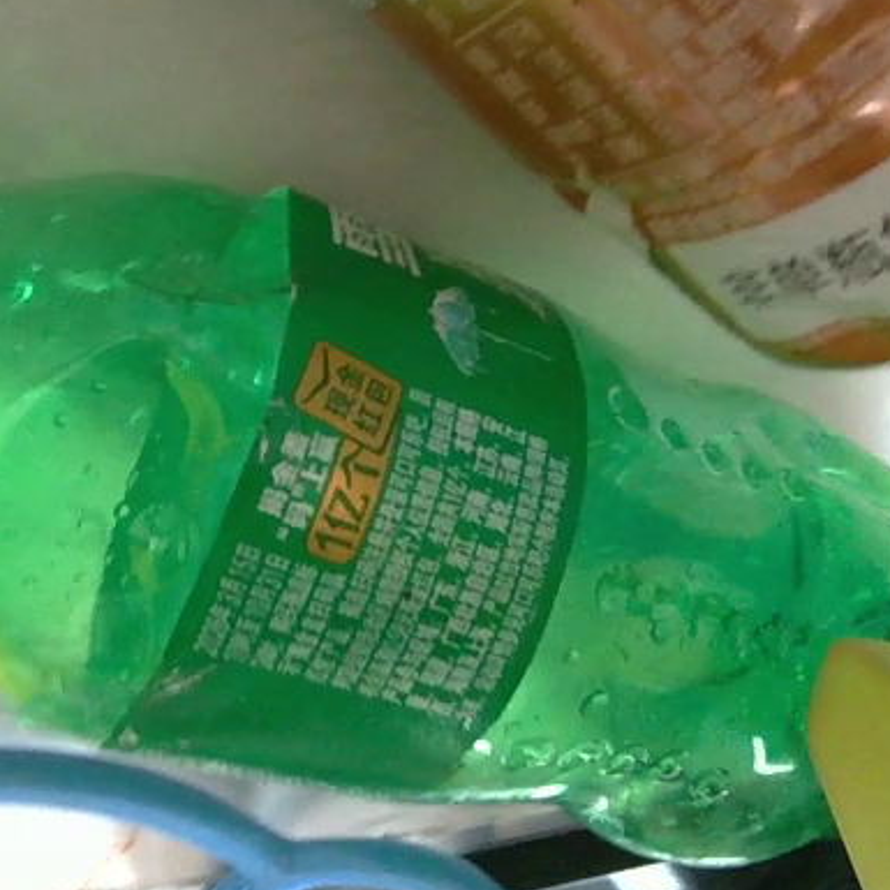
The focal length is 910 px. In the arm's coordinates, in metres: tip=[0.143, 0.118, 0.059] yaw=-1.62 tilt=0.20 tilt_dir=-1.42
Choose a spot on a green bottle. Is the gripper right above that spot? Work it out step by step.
Green bottle: at (320, 546)
Spot straight below the gripper: (373, 685)
Error right in the picture ≈ -0.006 m
Error up in the picture ≈ 0.026 m
Picture right, in the arm's axes = (cos(yaw), sin(yaw)) = (cos(-1.62), sin(-1.62)) = (-0.049, -0.999)
Picture up, in the arm's axes = (-sin(yaw), cos(yaw)) = (0.999, -0.049)
Move = error right * picture right + error up * picture up = -0.006 * (-0.049, -0.999) + 0.026 * (0.999, -0.049) = (0.026, 0.005) m
New position = tip + move = (0.143, 0.118) + (0.026, 0.005) = (0.169, 0.123) m
Distance to move = sqrt(0.026^2 + 0.005^2) = 0.026 m
Lined up (within 0.02 m)? 0.026 >= 0.02, so no
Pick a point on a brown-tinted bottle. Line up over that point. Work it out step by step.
Brown-tinted bottle: at (782, 38)
Spot straight below the gripper: (373, 685)
Error right in the picture ≈ 0.025 m
Error up in the picture ≈ 0.064 m
Picture right, in the arm's axes = (cos(yaw), sin(yaw)) = (cos(-1.62), sin(-1.62)) = (-0.049, -0.999)
Picture up, in the arm's axes = (-sin(yaw), cos(yaw)) = (0.999, -0.049)
Move = error right * picture right + error up * picture up = 0.025 * (-0.049, -0.999) + 0.064 * (0.999, -0.049) = (0.063, -0.028) m
New position = tip + move = (0.143, 0.118) + (0.063, -0.028) = (0.206, 0.090) m
Distance to move = sqrt(0.063^2 + (-0.028)^2) = 0.069 m
Lined up already (within 0.02 m)? 0.069 >= 0.02, so no
